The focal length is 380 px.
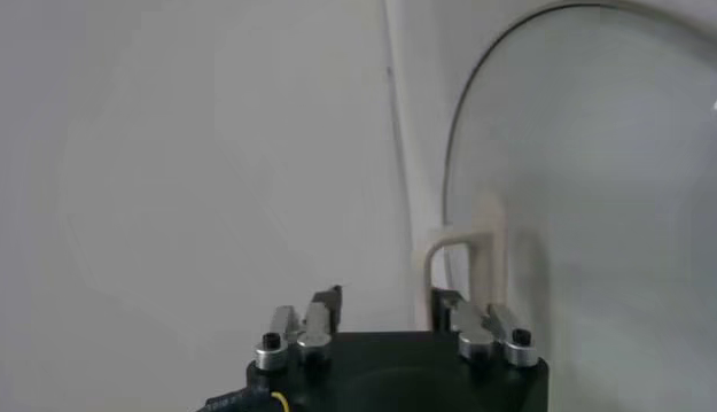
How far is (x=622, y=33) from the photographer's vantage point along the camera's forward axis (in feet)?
0.453

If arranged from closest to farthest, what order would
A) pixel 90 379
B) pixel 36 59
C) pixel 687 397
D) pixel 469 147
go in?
pixel 687 397 → pixel 469 147 → pixel 36 59 → pixel 90 379

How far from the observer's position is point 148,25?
45.6cm

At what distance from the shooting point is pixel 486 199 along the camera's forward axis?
0.270 m

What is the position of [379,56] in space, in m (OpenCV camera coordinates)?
(0.027, -0.195, 0.494)

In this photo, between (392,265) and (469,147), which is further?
(392,265)

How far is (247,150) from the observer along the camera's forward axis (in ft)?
1.608

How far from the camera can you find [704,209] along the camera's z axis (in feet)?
0.388

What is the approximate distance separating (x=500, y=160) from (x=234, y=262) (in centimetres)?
38.5

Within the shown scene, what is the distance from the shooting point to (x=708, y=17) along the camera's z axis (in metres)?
0.110

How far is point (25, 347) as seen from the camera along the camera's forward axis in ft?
1.610

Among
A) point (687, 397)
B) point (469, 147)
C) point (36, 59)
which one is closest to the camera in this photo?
point (687, 397)

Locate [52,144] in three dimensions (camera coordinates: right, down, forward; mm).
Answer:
(-373, -75, 461)

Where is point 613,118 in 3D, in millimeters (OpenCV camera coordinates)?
(103, -35, 149)

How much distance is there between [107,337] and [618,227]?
58.7 cm

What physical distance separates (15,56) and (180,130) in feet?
0.639

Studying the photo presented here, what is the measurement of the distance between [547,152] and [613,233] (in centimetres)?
5.4

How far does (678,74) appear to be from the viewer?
12.0 centimetres

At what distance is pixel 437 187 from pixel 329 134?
18.5 centimetres

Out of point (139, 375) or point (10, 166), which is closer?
point (10, 166)

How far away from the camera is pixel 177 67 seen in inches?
18.35
